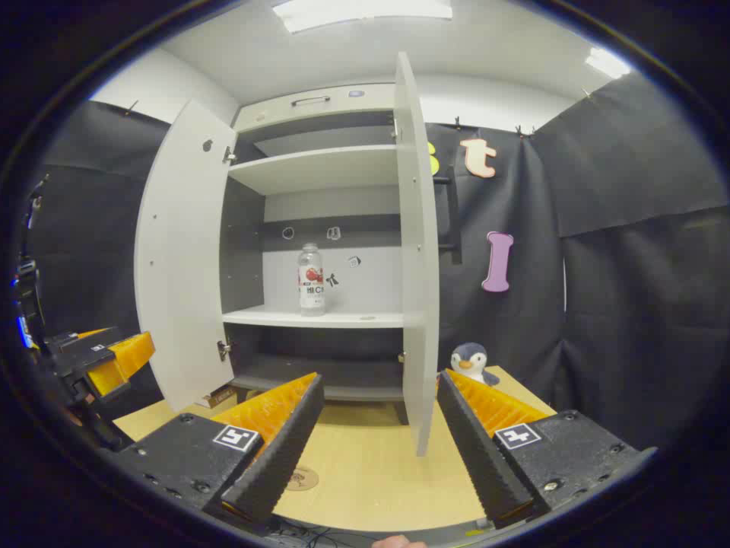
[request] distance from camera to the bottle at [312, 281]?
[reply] 58.6 cm
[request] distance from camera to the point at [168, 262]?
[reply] 36.3 cm
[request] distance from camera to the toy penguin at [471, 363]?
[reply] 61.8 cm
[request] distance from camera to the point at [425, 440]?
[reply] 25.9 cm
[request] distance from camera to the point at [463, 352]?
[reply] 63.7 cm
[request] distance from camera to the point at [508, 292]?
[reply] 93.9 cm
